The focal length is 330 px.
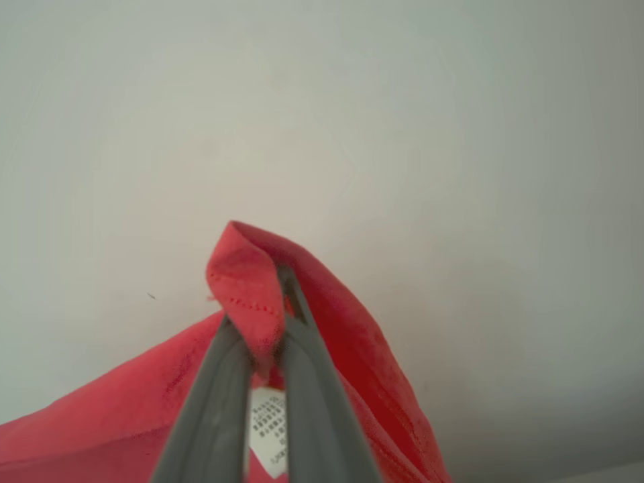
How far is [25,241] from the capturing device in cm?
32.7

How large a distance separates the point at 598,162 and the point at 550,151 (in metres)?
0.04

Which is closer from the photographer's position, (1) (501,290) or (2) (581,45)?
(2) (581,45)

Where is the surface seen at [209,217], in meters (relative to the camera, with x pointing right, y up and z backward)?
(-0.112, 0.024, -0.319)

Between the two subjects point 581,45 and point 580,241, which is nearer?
point 581,45

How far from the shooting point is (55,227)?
32.5 cm

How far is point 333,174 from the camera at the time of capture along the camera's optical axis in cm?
30.8

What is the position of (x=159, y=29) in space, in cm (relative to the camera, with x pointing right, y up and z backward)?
(-14.6, 19.3, -27.7)

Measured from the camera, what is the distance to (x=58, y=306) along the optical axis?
0.34m

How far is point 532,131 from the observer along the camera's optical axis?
30.2 cm

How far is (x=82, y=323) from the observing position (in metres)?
0.34

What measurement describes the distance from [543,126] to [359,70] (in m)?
0.17

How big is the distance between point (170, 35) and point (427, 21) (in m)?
0.22

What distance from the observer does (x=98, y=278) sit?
338mm

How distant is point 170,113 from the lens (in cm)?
29.8

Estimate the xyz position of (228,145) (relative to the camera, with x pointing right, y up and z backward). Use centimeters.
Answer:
(-8.9, 9.2, -30.6)

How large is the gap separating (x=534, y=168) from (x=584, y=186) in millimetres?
47

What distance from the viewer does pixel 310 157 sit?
30.6 centimetres

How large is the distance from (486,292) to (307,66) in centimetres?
27.3

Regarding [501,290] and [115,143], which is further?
[501,290]

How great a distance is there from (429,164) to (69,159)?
0.35 metres
